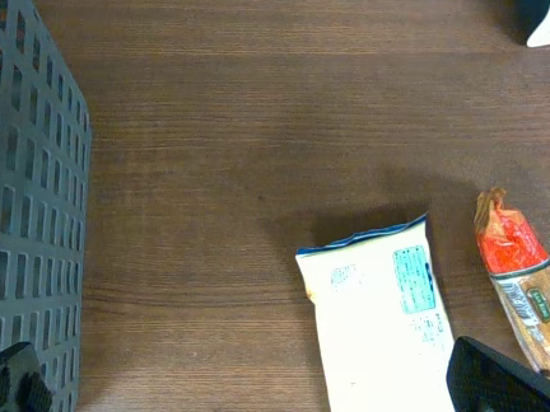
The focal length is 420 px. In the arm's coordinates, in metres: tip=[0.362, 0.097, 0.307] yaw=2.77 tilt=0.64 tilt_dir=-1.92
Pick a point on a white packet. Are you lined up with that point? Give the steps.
White packet: at (371, 288)
Where the gripper would land if it went straight down: (251, 310)
Error right in the image ≈ 0.110 m
Error up in the image ≈ 0.024 m
Image right, in the arm's axes = (cos(yaw), sin(yaw)) = (cos(2.77), sin(2.77)) = (-0.932, 0.363)
Image up, in the arm's axes = (-sin(yaw), cos(yaw)) = (-0.363, -0.932)
Move = error right × image right + error up × image up = 0.110 × (-0.932, 0.363) + 0.024 × (-0.363, -0.932) = (-0.111, 0.018) m
New position = tip + move = (0.362, 0.097) + (-0.111, 0.018) = (0.251, 0.115) m
Distance to move = √((-0.111)² + 0.018²) = 0.112 m
Lined up (within 0.02 m)? 0.112 ≥ 0.02, so no
